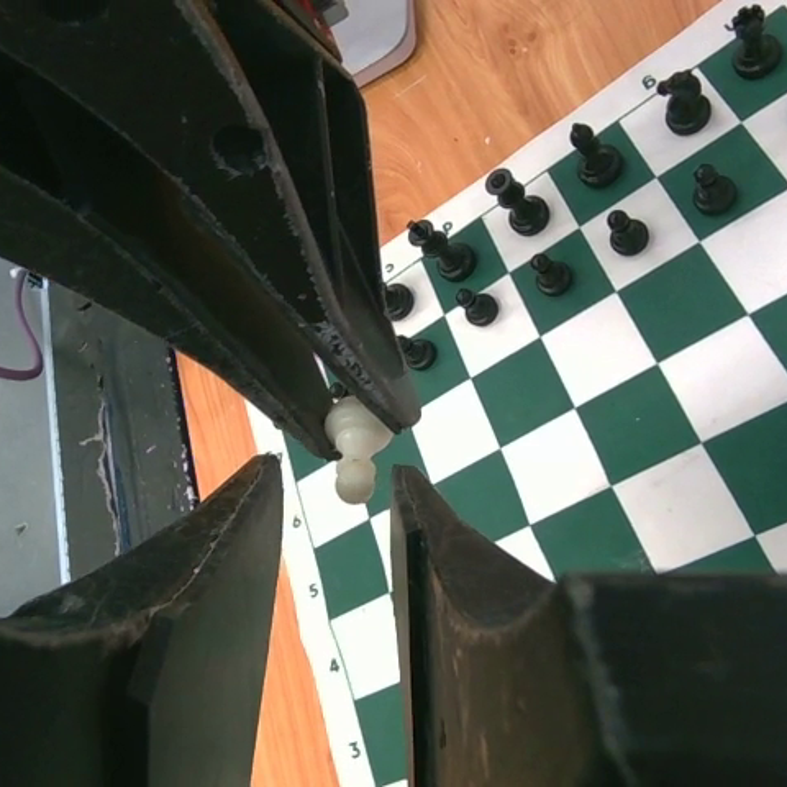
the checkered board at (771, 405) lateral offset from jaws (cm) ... right: 15.4
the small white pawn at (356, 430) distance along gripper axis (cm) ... 1.1
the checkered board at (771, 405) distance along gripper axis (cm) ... 7.6
